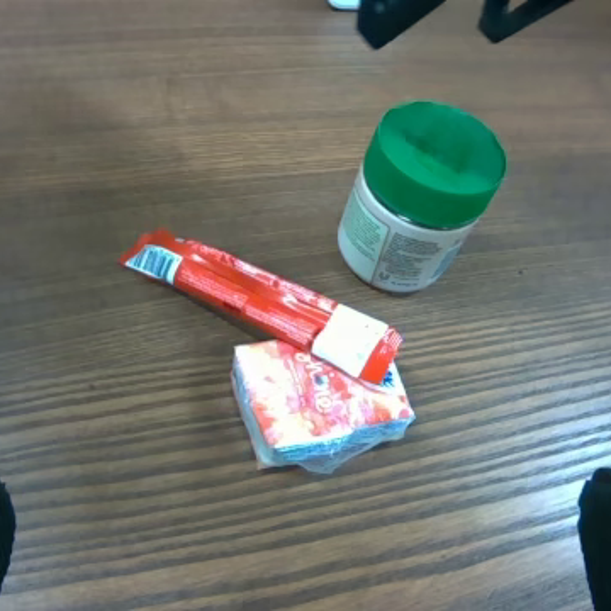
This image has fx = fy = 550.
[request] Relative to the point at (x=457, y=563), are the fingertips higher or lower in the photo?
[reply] In the photo, the fingertips appear higher than the point at (x=457, y=563).
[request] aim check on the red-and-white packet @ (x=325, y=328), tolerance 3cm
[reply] no
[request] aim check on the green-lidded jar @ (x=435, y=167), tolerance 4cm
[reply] no
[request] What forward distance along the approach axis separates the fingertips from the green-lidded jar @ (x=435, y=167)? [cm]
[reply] The green-lidded jar @ (x=435, y=167) is 18.7cm ahead.
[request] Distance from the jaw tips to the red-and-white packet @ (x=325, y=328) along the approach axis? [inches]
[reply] Around 5.9in forward.
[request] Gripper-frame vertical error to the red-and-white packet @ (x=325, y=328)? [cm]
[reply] Shift 4.7cm down.
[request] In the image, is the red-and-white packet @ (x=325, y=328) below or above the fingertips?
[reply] The red-and-white packet @ (x=325, y=328) appears above the fingertips in the image.
